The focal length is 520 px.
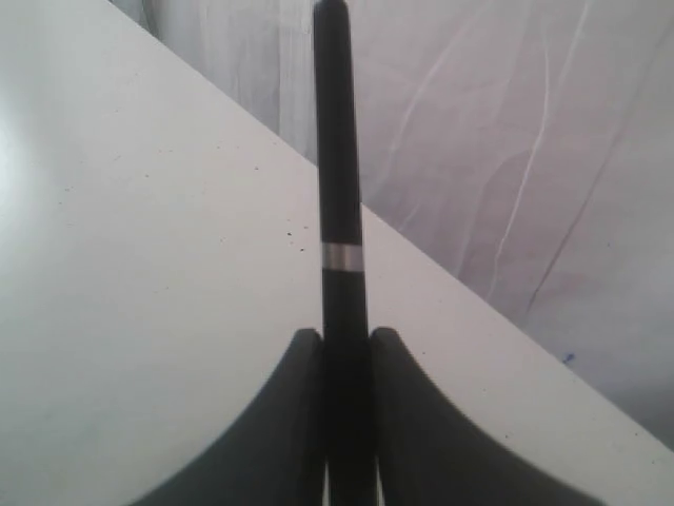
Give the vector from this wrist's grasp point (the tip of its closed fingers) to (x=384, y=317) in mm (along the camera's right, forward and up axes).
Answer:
(32, 231, -25)

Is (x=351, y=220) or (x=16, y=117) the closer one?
(x=351, y=220)

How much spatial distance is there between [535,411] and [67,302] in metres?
0.30

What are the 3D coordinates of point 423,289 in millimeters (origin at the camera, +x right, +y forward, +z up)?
(64, 376, -42)

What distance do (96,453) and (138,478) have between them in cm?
2.6

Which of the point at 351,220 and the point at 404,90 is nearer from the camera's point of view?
the point at 351,220

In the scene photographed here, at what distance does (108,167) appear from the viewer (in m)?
0.46

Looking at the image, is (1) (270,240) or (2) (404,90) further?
(2) (404,90)

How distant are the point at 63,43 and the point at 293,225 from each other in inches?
17.47

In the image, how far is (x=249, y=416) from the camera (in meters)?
0.08

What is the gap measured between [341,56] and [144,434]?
23.1 centimetres

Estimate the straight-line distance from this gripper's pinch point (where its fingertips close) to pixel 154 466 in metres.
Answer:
0.19

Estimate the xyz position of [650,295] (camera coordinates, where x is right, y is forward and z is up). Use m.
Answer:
(0.229, 0.382, -0.047)

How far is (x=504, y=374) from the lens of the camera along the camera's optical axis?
32.5 centimetres

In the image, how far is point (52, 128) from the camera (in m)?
0.49

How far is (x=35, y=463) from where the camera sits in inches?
10.06

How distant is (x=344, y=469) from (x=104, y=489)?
0.650 feet

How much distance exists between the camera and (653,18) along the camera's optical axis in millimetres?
326

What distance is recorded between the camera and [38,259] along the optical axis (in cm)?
36.1

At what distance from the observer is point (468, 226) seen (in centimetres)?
51.0

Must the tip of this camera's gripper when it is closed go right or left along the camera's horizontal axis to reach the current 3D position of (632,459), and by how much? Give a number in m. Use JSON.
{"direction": "right", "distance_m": 0.163}

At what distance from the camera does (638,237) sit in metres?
0.38

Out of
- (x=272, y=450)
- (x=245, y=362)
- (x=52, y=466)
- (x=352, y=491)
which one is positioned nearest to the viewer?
(x=272, y=450)

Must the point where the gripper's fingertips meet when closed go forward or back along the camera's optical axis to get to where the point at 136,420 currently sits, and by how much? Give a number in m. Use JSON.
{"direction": "forward", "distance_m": 0.158}

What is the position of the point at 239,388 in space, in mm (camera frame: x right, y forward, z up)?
(-55, 298, -90)

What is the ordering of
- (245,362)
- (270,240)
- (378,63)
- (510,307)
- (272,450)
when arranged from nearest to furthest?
(272,450), (245,362), (270,240), (510,307), (378,63)

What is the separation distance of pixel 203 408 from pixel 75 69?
475 mm
